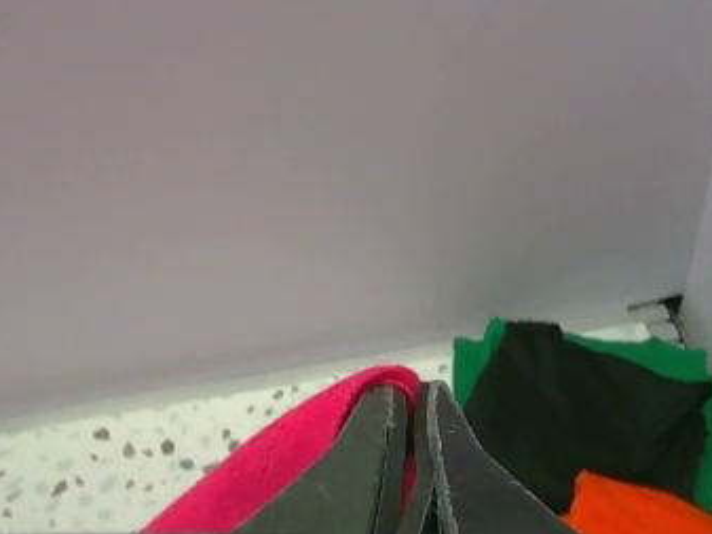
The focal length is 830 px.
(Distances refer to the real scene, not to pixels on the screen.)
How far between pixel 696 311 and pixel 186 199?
55.4 cm

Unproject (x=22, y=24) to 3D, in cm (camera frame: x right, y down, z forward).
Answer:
(-24.9, -18.1, 64.4)

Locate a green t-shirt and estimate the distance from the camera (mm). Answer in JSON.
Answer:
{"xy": [489, 351], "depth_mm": 858}

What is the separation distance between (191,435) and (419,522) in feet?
2.681

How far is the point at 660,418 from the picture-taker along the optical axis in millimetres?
728

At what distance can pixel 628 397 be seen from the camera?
0.757 meters

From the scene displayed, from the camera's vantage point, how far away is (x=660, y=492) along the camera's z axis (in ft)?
2.228

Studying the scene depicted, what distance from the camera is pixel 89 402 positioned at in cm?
92.1

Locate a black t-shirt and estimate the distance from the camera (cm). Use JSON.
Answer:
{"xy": [579, 410], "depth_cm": 76.0}

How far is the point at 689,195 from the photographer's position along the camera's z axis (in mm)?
825

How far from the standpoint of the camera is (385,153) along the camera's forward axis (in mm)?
755

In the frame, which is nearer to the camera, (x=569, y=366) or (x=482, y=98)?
(x=482, y=98)

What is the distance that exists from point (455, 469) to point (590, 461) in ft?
2.205

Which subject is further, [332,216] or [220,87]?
[332,216]

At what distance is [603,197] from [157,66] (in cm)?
43.5

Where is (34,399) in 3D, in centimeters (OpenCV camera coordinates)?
(-34.7, 14.5, 91.9)

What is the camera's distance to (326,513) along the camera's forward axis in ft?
0.275

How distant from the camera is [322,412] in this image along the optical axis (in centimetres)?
14.2

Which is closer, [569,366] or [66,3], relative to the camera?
[66,3]
